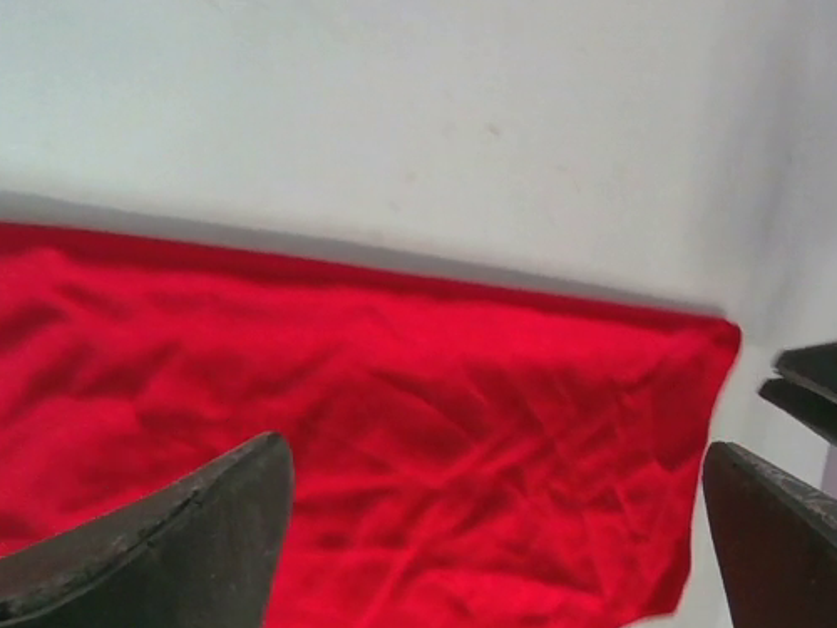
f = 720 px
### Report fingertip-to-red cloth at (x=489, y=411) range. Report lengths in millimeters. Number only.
230

